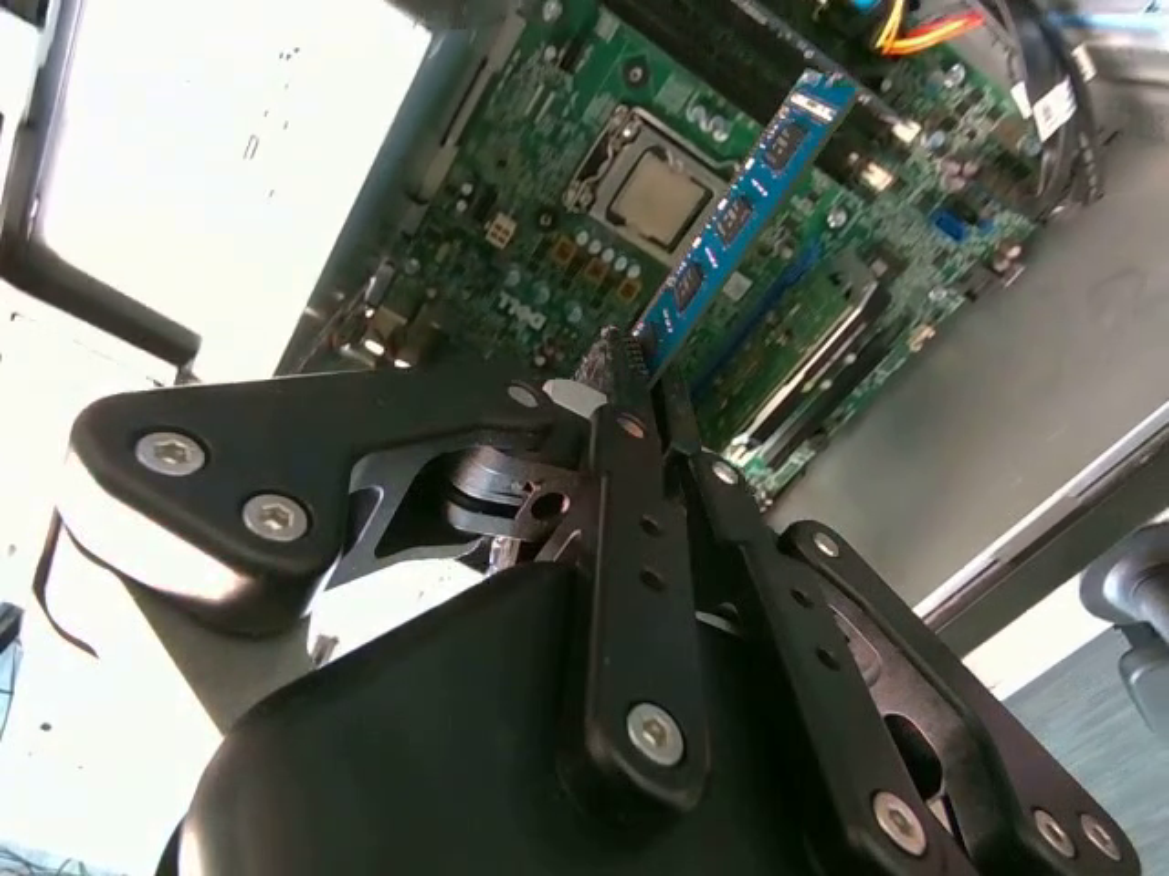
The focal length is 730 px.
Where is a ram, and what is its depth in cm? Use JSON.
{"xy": [747, 192], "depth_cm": 15.1}
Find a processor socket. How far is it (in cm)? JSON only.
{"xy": [647, 183], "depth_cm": 32.7}
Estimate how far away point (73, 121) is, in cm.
19.2
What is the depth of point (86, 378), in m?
0.221
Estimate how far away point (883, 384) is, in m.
0.384
